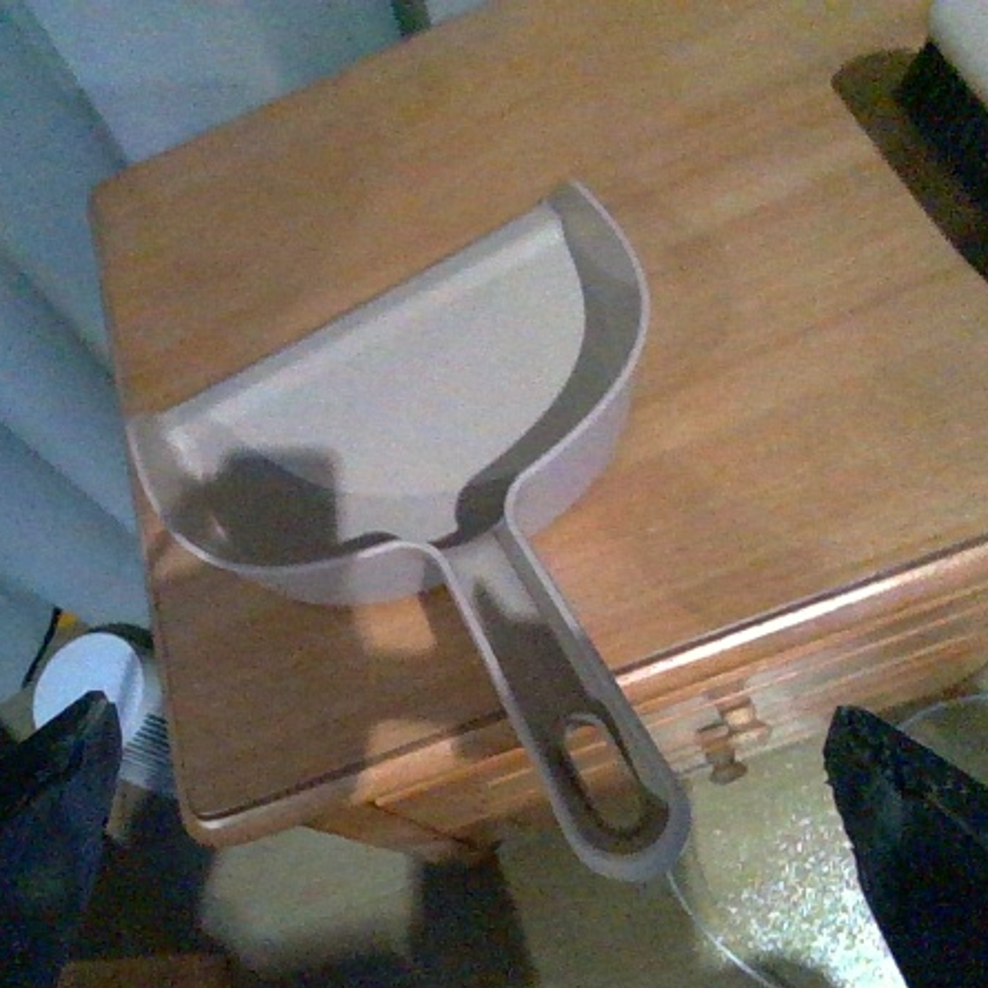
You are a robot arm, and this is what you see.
<question>Do you know how far the fingertips are from the pinkish-beige plastic dustpan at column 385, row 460?</question>
<answer>296 mm</answer>
<question>How far are the fingers' ends from the dustpan handle?</question>
<answer>162 mm</answer>
